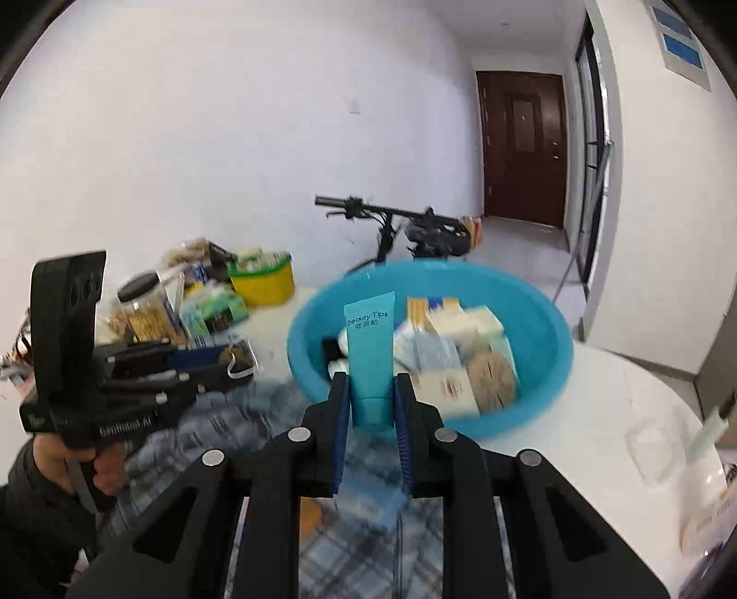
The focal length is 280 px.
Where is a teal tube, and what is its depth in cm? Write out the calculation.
Location: (369, 319)
Edges: (349, 360), (393, 360)
Apparent span = 393 − 349 = 44 px
Physical span ≈ 2.0 cm
Depth = focal length × physical span / apparent span = 280 × 2.0 / 44 = 12.7 cm
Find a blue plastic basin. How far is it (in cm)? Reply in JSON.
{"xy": [538, 333], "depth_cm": 32.0}
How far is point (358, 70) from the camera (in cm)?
105.8
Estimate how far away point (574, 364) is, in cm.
34.6
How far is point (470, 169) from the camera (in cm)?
287.3
